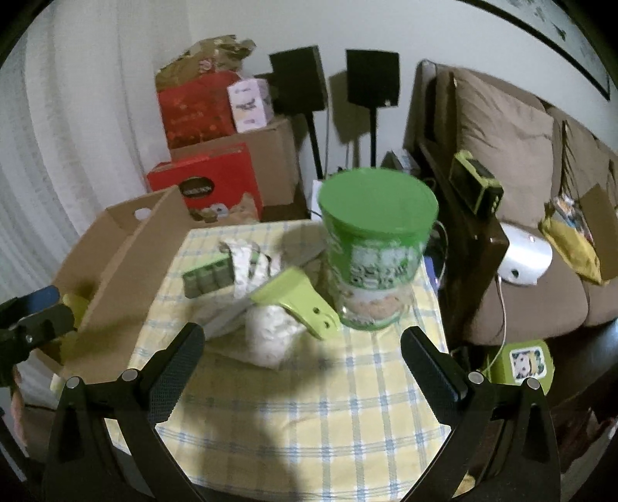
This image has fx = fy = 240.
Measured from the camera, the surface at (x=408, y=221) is 15.5 centimetres away.
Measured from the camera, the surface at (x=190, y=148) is 61.1 centimetres away.
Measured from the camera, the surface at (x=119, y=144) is 39.1 centimetres away.
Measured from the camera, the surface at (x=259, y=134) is 59.5 centimetres away.
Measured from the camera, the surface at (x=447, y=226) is 49.8 centimetres away.
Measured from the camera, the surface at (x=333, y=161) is 103.5 centimetres away.
